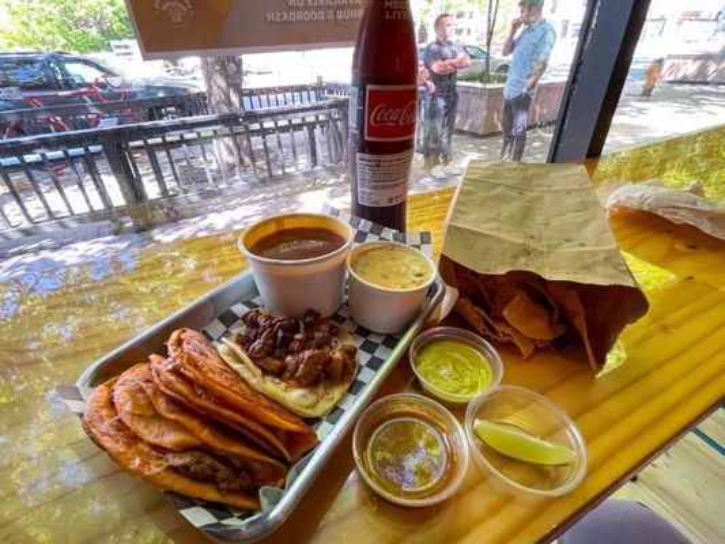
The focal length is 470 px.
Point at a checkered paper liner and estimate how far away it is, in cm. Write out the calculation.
Pixel: (321, 426)
Endpoints: (180, 510), (419, 233)
Span in pixels = √((419 - 180)² + (510 - 233)²) = 366 px
Real span ≈ 26.4 cm
Depth = focal length × real span / span in pixels = 470 × 26.4 / 366 = 33.9 cm
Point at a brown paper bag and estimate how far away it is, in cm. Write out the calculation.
Pixel: (539, 261)
Endpoints: (465, 174), (610, 348)
Span in pixels = √((610 - 465)² + (348 - 174)²) = 226 px
Real span ≈ 18.7 cm
Depth = focal length × real span / span in pixels = 470 × 18.7 / 226 = 38.9 cm
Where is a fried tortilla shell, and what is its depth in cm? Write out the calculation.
Pixel: (165, 460)
Endpoints: (83, 415), (259, 507)
Span in pixels = √((259 - 83)² + (507 - 415)²) = 199 px
Real span ≈ 11.3 cm
Depth = focal length × real span / span in pixels = 470 × 11.3 / 199 = 26.7 cm
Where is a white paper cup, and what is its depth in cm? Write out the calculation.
Pixel: (301, 274)
Endpoints: (255, 223), (338, 308)
Span in pixels = √((338 - 255)² + (308 - 223)²) = 119 px
Real span ≈ 9.4 cm
Depth = focal length × real span / span in pixels = 470 × 9.4 / 119 = 37.1 cm
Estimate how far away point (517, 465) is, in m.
0.306
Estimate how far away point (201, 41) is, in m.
0.489
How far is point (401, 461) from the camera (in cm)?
30.5
